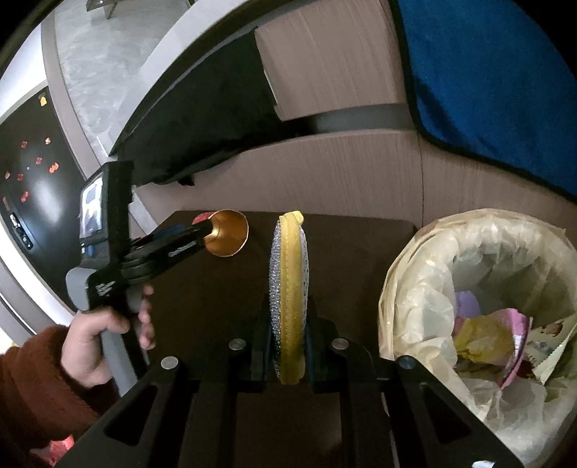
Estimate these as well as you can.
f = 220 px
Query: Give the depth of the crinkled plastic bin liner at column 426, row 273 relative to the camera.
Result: 15.8 centimeters.
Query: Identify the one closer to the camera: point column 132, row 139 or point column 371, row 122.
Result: Point column 371, row 122.
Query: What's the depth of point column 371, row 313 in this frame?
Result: 17.8 centimeters.
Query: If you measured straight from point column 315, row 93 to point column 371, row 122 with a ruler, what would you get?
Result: 6.7 centimeters.
